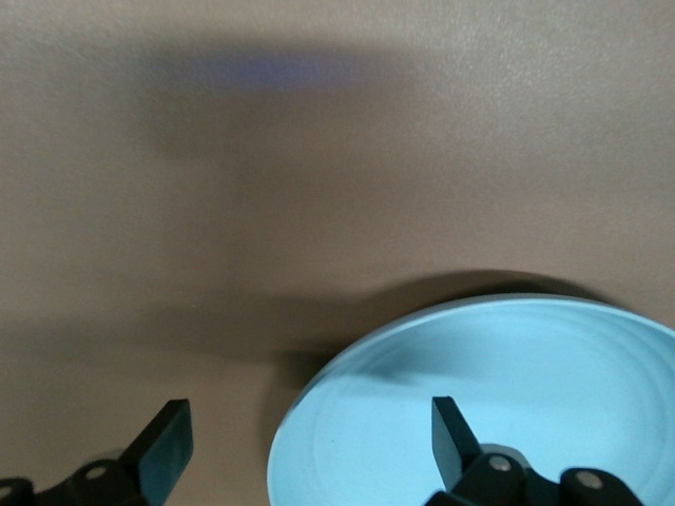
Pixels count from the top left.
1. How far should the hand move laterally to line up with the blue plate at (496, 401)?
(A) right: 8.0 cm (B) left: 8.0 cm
A
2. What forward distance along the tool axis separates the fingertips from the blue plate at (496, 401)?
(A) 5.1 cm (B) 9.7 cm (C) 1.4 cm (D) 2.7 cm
C
